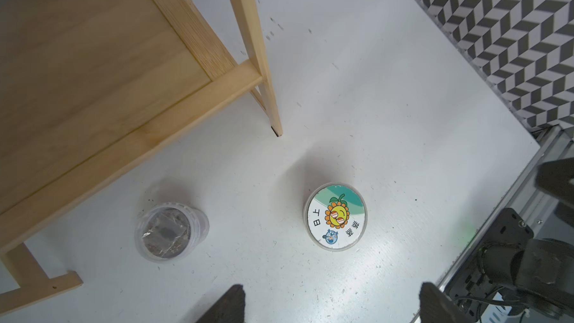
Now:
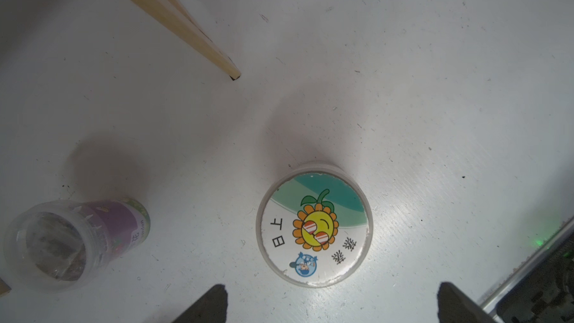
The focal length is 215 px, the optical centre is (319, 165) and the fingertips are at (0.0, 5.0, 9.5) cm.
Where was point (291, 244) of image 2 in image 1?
[323, 224]
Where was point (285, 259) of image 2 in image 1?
[320, 233]
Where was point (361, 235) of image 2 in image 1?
[361, 219]
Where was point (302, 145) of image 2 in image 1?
[319, 176]
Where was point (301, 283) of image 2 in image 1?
[328, 248]
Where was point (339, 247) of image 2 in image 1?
[350, 226]
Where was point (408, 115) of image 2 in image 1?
[381, 161]
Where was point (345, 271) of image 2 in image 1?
[353, 241]
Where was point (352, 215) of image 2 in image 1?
[357, 208]
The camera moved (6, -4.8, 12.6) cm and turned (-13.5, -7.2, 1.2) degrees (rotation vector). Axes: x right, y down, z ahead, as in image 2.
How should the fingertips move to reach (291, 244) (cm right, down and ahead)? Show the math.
Same point in image 1: (323, 224)
Lens distortion: small
With the camera's turn undone = (323, 224) rotated by (13.5, 7.2, -1.2) degrees = (350, 172)
Disparity in y = 172 - 244 = -72 px
Pixels from centre = 172 - 165 = 7 px
Depth = (focal length * move down - pixels from centre * move ahead) / disparity = (215 * (-4.8) - 7 * 12.6) / (-72) = (-1032 - 88.2) / (-72) = -1120.2 / (-72) = 15.6 cm
Right of the camera ≈ -2.1 cm
Down from the camera ≈ 5.4 cm
From the fingertips = (right, down, depth) - fingertips = (-2.1, 5.4, 15.6) - (0.0, 5.0, 9.5) = (-2.1, 0.4, 6.1) cm
If I closed now, would that point be between the fingertips? no
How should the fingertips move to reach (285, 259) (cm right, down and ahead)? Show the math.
Same point in image 1: (320, 233)
Lens distortion: small
With the camera's turn undone = (320, 233) rotated by (13.5, 7.2, -1.2) degrees = (348, 180)
Disparity in y = 180 - 259 = -79 px
Pixels from centre = 180 - 165 = 15 px
Depth = (focal length * move down - pixels from centre * move ahead) / disparity = (215 * (-4.8) - 15 * 12.6) / (-79) = (-1032 - 189) / (-79) = -1221 / (-79) = 15.5 cm
Right of the camera ≈ -2.5 cm
Down from the camera ≈ 6.3 cm
From the fingertips = (right, down, depth) - fingertips = (-2.5, 6.3, 15.5) - (0.0, 5.0, 9.5) = (-2.5, 1.3, 6.0) cm
If I closed now, would that point be between the fingertips? no
